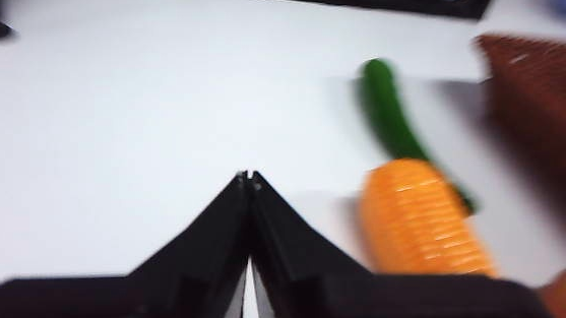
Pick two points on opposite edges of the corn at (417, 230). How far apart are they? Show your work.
Physical size: about 5.4 cm
Opposite edges: (372, 253), (463, 208)
Size in pixels = sqrt((463 - 372)^2 + (253 - 208)^2) = 102 px
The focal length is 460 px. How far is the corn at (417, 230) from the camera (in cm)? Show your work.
Distance = focal length * physical size / size in pixels = 460 * 5.4 / 102 = 24.4 cm
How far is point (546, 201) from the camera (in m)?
0.33
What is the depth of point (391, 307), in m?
0.05
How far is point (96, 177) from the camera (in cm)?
27.0
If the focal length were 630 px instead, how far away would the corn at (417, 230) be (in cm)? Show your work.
Distance = focal length * physical size / size in pixels = 630 * 5.4 / 102 = 33.4 cm
